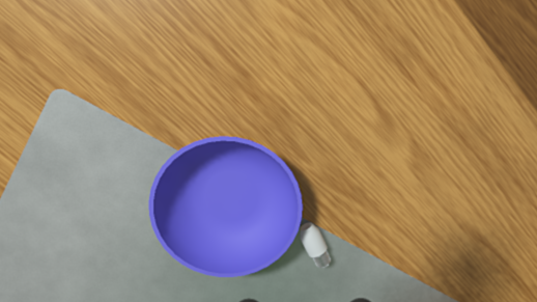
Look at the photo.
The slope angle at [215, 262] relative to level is 65 degrees.
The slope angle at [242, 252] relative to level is 51 degrees.
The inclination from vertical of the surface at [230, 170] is 90 degrees.
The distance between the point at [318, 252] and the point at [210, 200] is 10 cm.
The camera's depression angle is 76 degrees.
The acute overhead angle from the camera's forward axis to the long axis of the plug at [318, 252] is 28 degrees.
